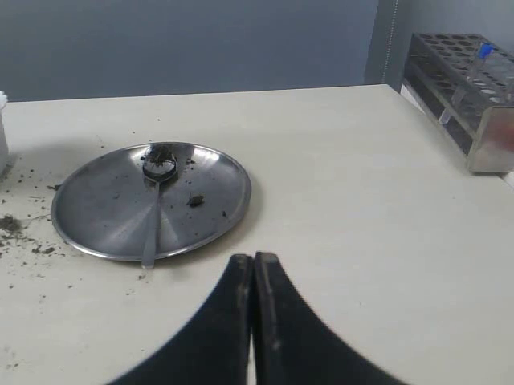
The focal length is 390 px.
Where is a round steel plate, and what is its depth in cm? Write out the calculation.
Location: (210, 193)
Edge pixels: (60, 234), (242, 167)
Apparent size = √((242 − 60)² + (234 − 167)²) = 194 px
True size ≈ 19.9 cm
Distance from the camera = focal length × true size ÷ apparent size = 390 × 19.9 ÷ 194 = 40.0 cm
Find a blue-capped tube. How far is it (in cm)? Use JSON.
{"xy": [482, 54], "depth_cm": 49.4}
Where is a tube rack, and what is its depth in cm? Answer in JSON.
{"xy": [458, 89], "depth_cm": 51.0}
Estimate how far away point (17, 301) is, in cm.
32.9
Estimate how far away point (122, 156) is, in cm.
48.7
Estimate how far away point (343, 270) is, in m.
0.359
